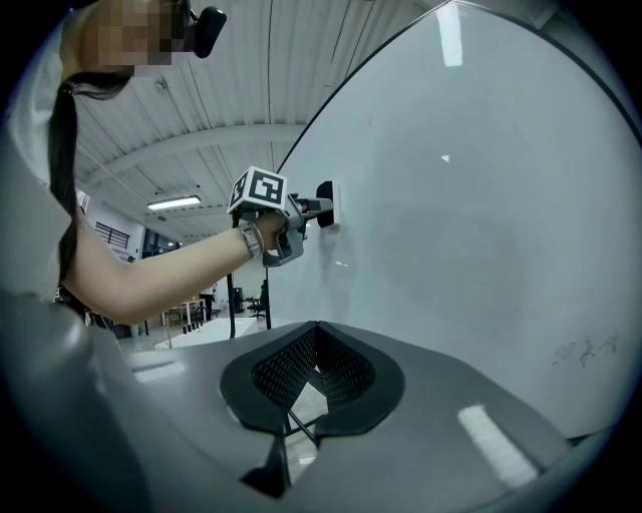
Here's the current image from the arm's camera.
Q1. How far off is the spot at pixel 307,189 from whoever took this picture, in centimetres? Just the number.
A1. 46.0

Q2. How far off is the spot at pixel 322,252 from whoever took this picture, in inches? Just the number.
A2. 15.3

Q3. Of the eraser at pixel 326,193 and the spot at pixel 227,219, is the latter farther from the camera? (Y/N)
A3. Y

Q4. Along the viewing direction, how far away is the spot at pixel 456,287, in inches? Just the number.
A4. 6.2

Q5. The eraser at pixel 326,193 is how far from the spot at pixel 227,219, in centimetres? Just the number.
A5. 360.0

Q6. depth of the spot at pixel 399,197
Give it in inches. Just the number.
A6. 8.8

